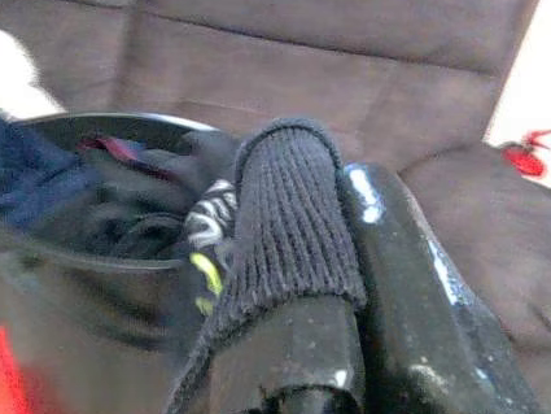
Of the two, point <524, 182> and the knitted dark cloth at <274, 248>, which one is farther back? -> Point <524, 182>
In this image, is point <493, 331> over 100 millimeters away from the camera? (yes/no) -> No
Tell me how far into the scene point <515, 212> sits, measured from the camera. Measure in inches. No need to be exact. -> 39 inches
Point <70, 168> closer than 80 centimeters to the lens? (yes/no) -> Yes
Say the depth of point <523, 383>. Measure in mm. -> 63 millimeters
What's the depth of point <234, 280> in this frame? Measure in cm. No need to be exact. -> 6 centimeters
